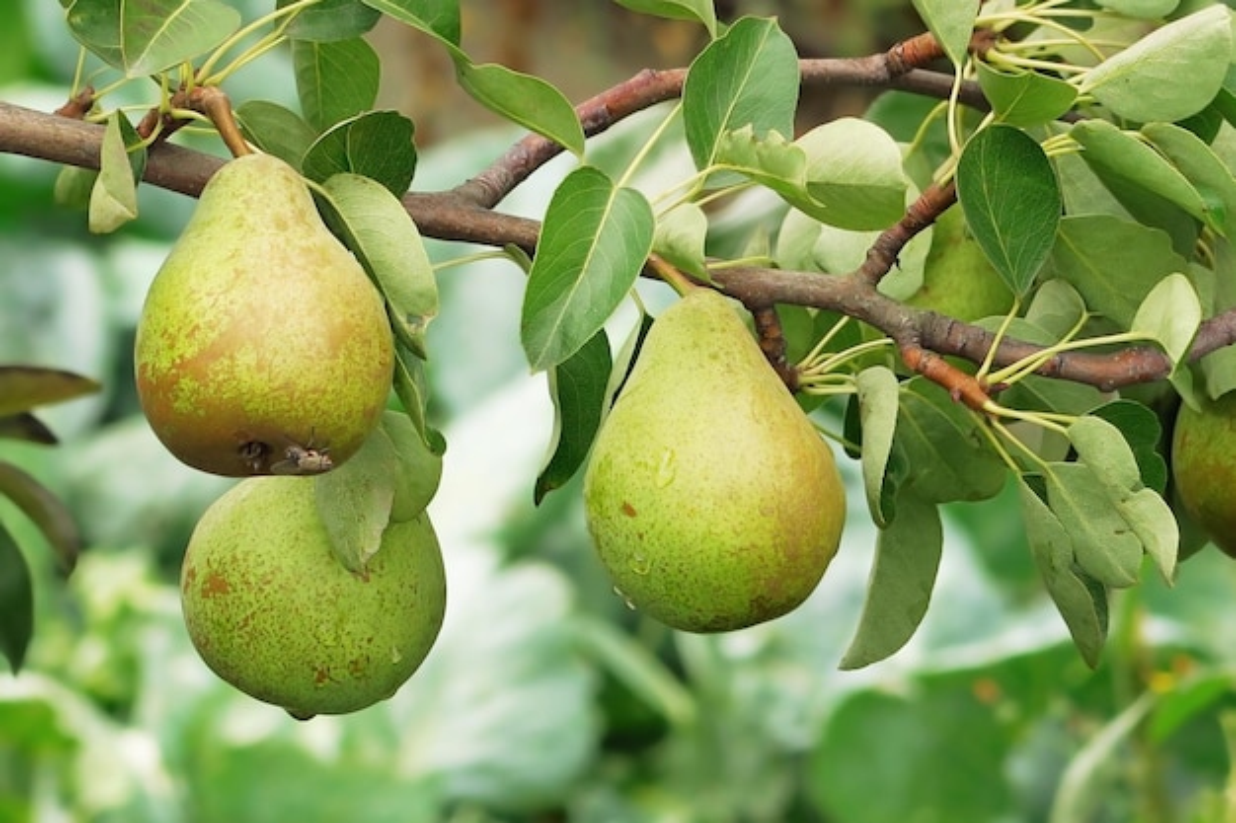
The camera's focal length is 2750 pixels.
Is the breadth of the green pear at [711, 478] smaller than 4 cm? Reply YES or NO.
NO
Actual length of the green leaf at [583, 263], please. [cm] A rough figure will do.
I'd say 5 cm.
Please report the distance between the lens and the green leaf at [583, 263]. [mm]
I'd say 755 mm.
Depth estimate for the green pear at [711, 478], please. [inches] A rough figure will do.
It's about 30 in away.
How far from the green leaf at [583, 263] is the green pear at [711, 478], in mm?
Looks like 70 mm.
